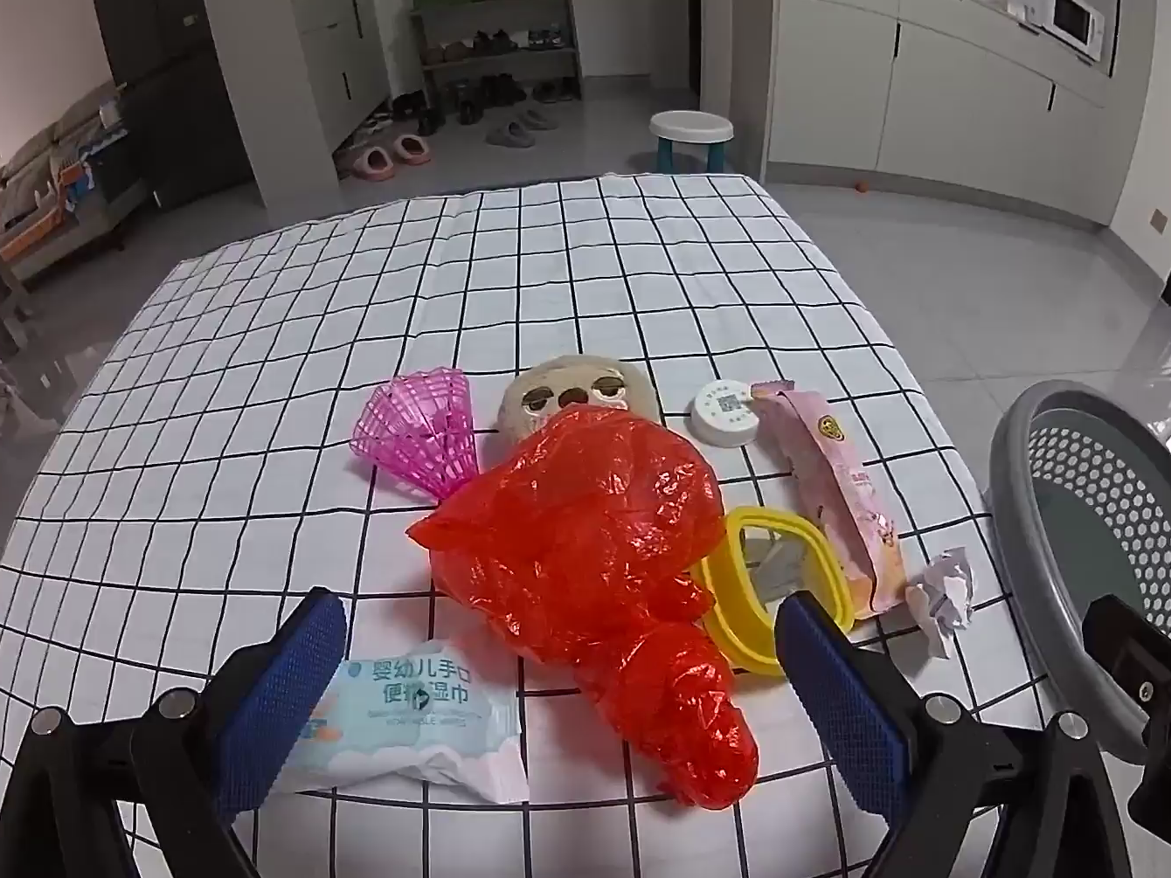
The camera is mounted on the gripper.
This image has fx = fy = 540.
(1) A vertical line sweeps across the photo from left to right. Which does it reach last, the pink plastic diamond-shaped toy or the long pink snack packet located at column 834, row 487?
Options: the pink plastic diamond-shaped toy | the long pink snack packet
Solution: the long pink snack packet
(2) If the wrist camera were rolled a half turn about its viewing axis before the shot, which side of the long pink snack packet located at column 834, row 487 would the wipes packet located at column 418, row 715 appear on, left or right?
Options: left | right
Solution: right
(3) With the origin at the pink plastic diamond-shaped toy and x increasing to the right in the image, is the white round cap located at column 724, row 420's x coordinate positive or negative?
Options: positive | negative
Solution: positive
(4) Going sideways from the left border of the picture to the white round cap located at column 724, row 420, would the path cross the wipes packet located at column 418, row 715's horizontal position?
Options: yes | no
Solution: yes
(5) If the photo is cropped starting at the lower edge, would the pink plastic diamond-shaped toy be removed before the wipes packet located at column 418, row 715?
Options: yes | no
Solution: no
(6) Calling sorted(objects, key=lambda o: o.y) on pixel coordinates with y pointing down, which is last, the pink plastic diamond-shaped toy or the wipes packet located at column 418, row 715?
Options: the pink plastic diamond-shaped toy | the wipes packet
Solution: the wipes packet
